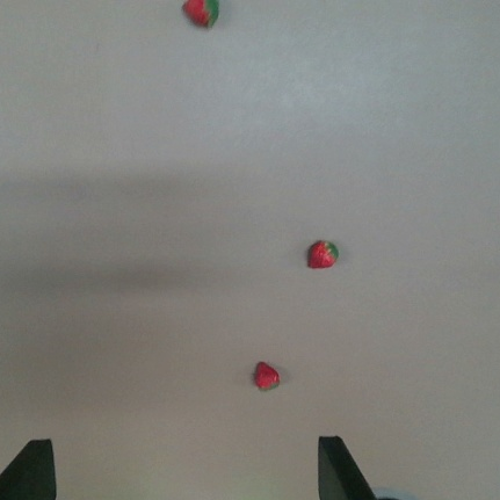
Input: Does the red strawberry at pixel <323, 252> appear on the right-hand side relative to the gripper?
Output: Yes
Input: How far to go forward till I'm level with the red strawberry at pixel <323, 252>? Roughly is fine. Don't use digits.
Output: Thirty-eight centimetres
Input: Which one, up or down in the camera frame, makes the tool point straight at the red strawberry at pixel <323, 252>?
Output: Up
